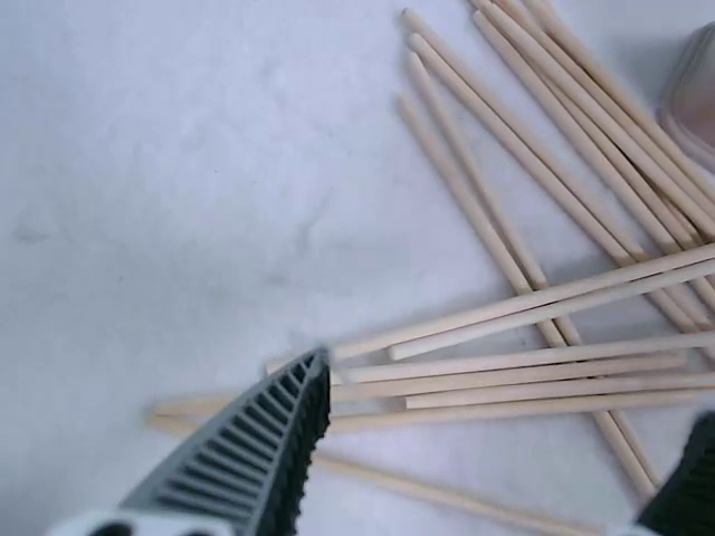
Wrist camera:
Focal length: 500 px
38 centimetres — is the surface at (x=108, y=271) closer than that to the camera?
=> Yes
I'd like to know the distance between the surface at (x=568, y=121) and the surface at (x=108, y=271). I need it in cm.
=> About 18.6 centimetres
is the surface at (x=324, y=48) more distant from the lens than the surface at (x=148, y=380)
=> Yes
